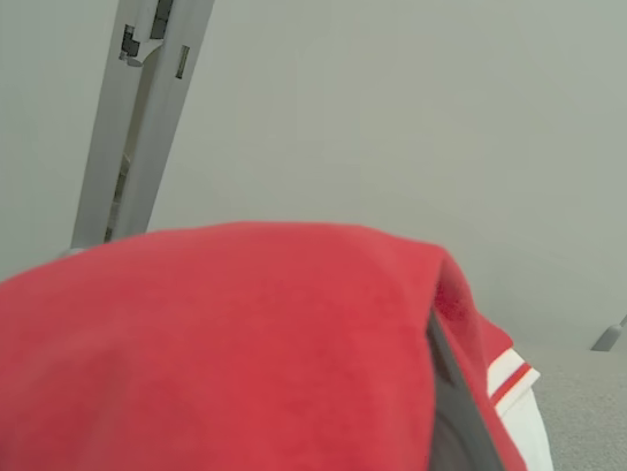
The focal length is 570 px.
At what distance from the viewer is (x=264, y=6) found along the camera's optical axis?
0.609m

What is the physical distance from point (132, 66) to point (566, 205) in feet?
2.260

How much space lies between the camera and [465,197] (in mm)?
833

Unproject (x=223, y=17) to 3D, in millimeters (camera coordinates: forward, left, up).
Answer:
(603, 92, 226)

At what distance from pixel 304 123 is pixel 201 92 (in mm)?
127

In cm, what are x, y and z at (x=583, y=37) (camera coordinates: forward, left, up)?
(73.8, -36.4, 26.7)

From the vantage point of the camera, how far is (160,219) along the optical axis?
2.341 ft

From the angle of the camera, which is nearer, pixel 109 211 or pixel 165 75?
pixel 165 75

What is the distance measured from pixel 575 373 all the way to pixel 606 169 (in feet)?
1.463

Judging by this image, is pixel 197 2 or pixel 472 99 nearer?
pixel 197 2

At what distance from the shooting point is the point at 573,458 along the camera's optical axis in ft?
1.463

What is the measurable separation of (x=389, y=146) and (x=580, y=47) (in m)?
0.296

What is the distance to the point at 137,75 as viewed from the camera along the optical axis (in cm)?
61.7

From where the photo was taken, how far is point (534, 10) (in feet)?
2.282

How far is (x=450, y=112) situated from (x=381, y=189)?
5.44 inches

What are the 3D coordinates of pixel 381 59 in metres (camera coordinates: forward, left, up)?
(0.677, -0.082, 0.210)

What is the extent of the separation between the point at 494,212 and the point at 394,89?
0.288m

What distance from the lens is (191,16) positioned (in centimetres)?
59.7

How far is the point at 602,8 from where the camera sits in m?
0.721

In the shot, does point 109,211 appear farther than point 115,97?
Yes

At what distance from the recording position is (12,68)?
0.579 meters
